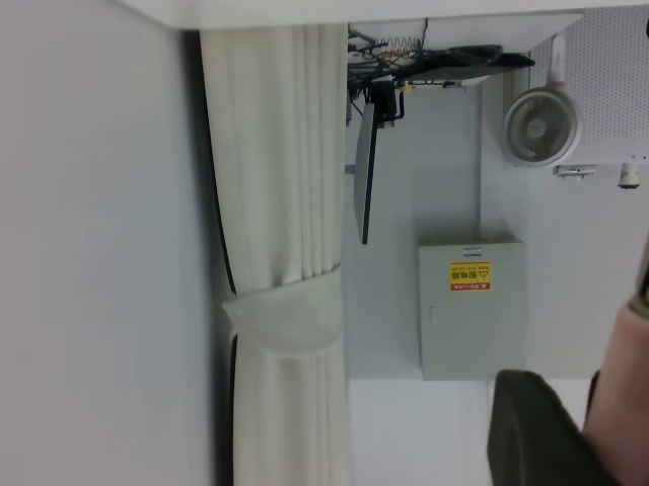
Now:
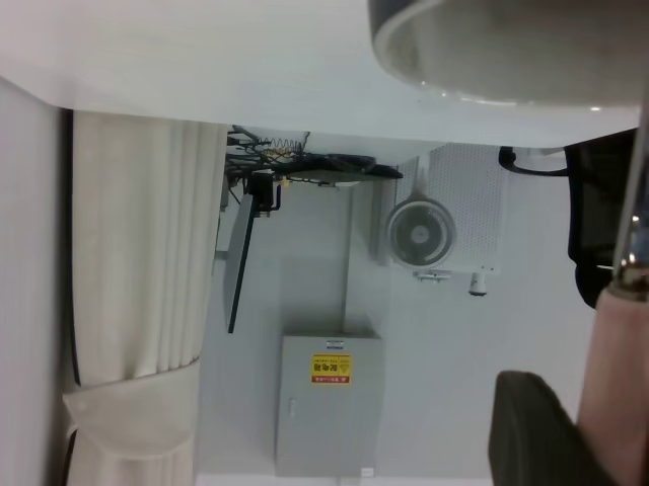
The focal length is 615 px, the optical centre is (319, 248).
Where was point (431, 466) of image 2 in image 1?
[583, 367]
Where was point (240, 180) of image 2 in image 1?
[361, 91]
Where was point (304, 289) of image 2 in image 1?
[436, 198]
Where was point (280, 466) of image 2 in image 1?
[426, 370]
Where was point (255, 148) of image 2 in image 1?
[372, 52]
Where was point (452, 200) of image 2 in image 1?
[595, 85]
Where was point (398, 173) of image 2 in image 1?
[529, 60]
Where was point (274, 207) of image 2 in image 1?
[398, 115]
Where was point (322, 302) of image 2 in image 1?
[456, 209]
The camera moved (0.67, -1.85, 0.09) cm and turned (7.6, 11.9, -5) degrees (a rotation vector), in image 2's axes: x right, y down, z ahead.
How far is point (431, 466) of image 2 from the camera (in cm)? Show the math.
In image 1: (583, 367)
Lens distortion: small
With the camera's turn undone = (583, 367) rotated by (-7.6, -11.9, 5) degrees = (435, 461)
Disparity in y = 461 - 466 = -5 px, too small to triangulate
Depth: about 270.8 cm
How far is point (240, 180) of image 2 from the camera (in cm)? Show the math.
In image 1: (361, 91)
Lens distortion: small
With the camera's turn undone = (361, 91) rotated by (-7.6, -11.9, 5) degrees = (243, 174)
Disparity in y = 174 - 180 = -6 px, too small to triangulate
Depth: about 185.3 cm
